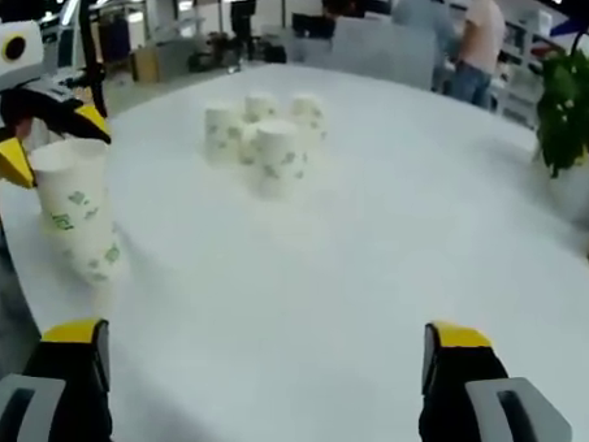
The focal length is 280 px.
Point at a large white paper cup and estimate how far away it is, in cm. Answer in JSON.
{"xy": [221, 118], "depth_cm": 37.0}
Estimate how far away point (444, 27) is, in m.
1.548
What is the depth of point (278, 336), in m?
0.192
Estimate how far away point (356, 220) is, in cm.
29.5
